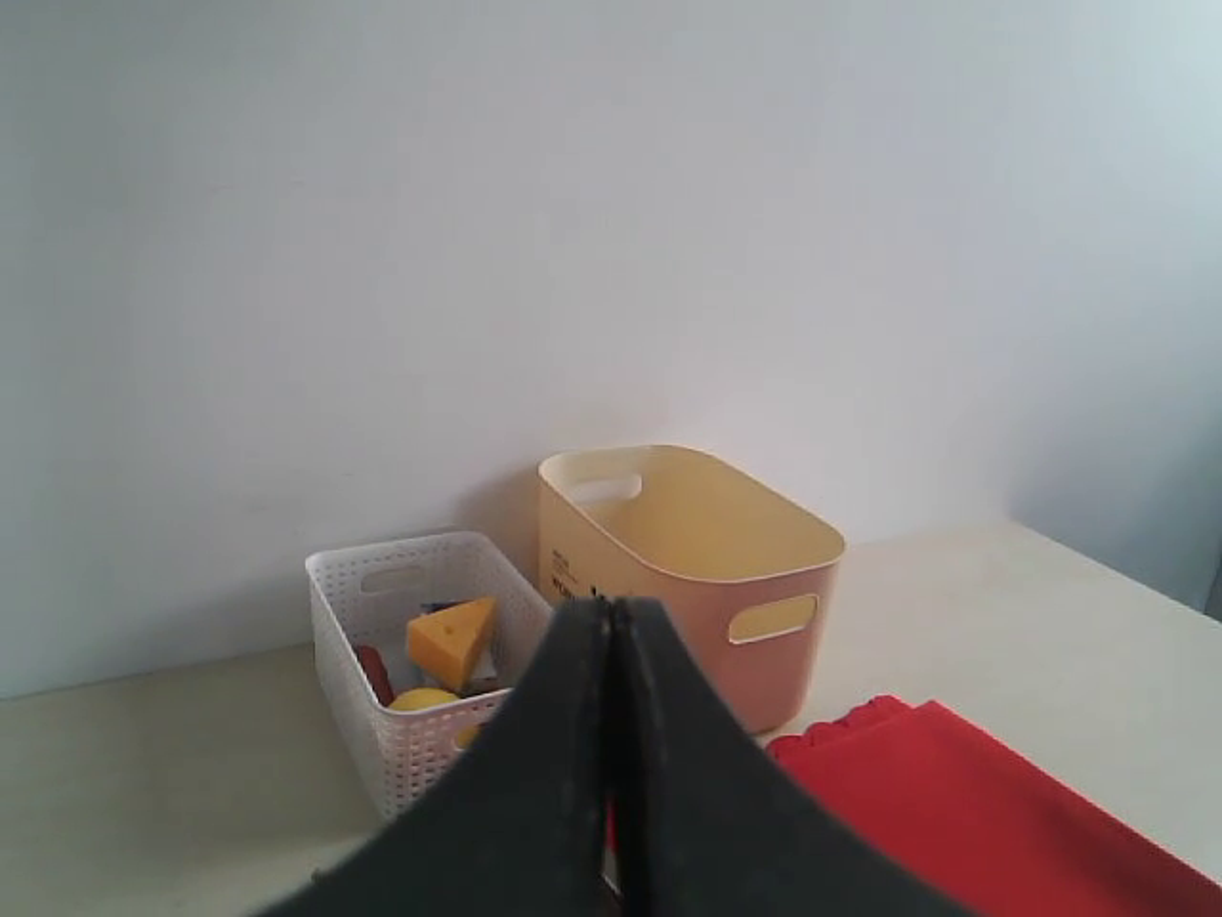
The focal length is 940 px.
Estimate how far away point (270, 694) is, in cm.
69.1
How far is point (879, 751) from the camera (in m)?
0.681
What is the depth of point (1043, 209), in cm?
100.3
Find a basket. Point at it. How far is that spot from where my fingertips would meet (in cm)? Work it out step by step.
Where the fingertips would meet: at (620, 666), depth: about 12.0 cm
Basket: at (669, 524), depth: about 87.5 cm
Ahead = object depth - fingertip depth = 87.5 - 12.0 = 75.5 cm
Right of the fingertips: about 5.6 cm
Down from the fingertips: about 6.9 cm
Distance = sqrt(ahead^2 + right^2 + down^2) = sqrt(75.5^2 + 5.6^2 + 6.9^2) = 76.0 cm
